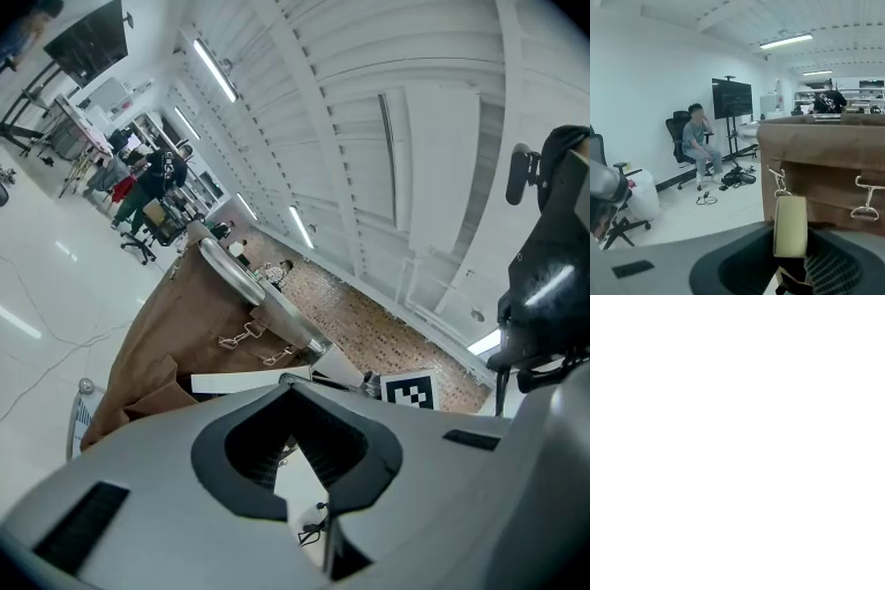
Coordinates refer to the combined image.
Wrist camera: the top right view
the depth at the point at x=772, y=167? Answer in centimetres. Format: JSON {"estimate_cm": 17.6}
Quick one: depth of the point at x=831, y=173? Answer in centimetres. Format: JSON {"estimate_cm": 14.4}
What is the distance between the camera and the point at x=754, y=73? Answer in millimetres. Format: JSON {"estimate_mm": 4075}
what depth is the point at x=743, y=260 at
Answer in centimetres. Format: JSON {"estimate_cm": 6.9}
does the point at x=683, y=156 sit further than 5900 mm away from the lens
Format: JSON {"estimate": false}
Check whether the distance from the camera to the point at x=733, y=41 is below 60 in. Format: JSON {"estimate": false}
